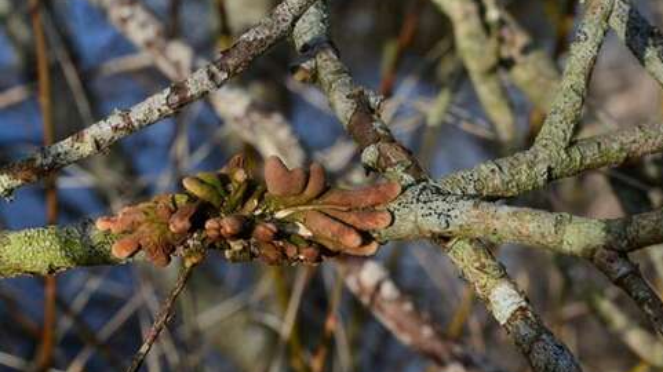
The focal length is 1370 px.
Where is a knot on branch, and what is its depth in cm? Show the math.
Position in the image: (257, 215)
Opposite edges: (97, 223), (383, 210)
Size in the image = √((383 − 97)² + (223 − 210)²) = 286 px
Physical size ≈ 8.5 cm
Depth = focal length × physical size / size in the image = 1370 × 8.5 / 286 = 40.7 cm
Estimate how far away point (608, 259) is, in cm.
39.9
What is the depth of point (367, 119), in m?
0.461
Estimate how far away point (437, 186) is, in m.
0.415
